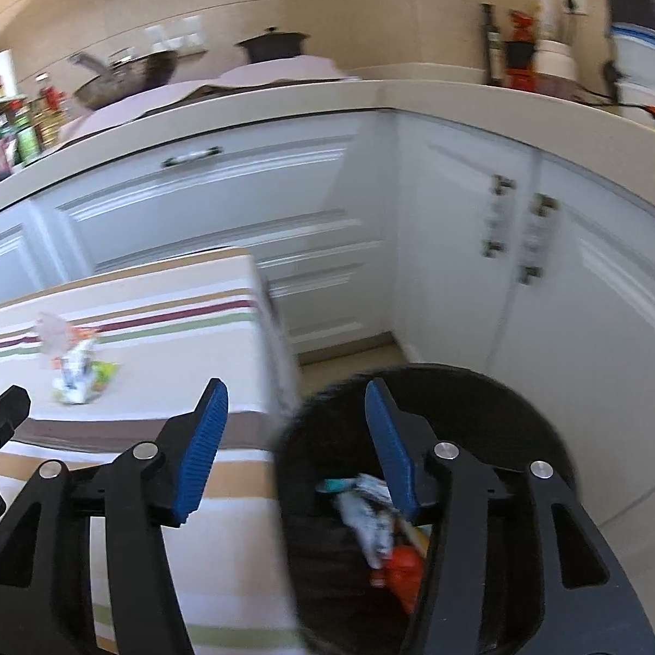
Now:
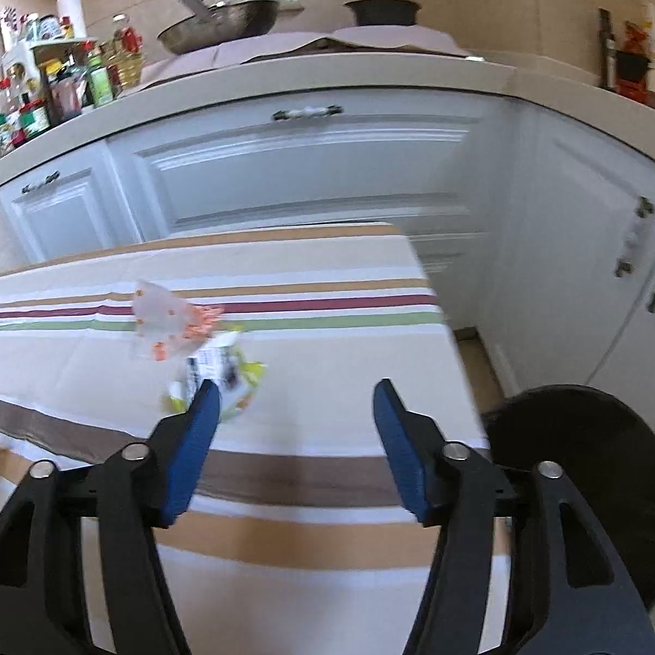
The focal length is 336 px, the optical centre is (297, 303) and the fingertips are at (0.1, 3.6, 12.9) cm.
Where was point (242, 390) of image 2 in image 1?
[93, 377]
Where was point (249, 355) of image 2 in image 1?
[108, 358]
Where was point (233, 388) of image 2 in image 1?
[88, 377]
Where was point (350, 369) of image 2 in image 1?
[177, 361]
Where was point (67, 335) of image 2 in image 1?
[0, 361]
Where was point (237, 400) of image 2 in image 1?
[91, 384]
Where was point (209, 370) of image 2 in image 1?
[74, 366]
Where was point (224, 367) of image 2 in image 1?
[82, 362]
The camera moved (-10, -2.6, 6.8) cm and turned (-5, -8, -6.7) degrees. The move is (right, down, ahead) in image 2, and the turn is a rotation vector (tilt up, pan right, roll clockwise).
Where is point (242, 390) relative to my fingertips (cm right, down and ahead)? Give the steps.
Match in image 1: (93, 377)
Lens distortion: too large to triangulate
Estimated depth ≈ 17.3 cm
Right of the camera = (x − centre x) × depth / focal length = (242 − 297) × 17.3 / 336 = -2.8 cm
Down from the camera = (y − centre y) × depth / focal length = (390 − 303) × 17.3 / 336 = 4.5 cm
From the fingertips = (right, down, depth) − fingertips = (-2.8, 4.5, 17.3) − (0.1, 3.6, 12.9) = (-2.9, 0.9, 4.4) cm
Would the fingertips close on that exact spot? no
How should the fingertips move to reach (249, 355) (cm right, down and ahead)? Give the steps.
Match in image 1: (108, 358)
Lens distortion: too large to triangulate
Estimated depth ≈ 21.8 cm
Right of the camera = (x − centre x) × depth / focal length = (249 − 297) × 21.8 / 336 = -3.1 cm
Down from the camera = (y − centre y) × depth / focal length = (355 − 303) × 21.8 / 336 = 3.4 cm
From the fingertips = (right, down, depth) − fingertips = (-3.1, 3.4, 21.8) − (0.1, 3.6, 12.9) = (-3.2, -0.2, 8.9) cm
Would the fingertips close on that exact spot? no
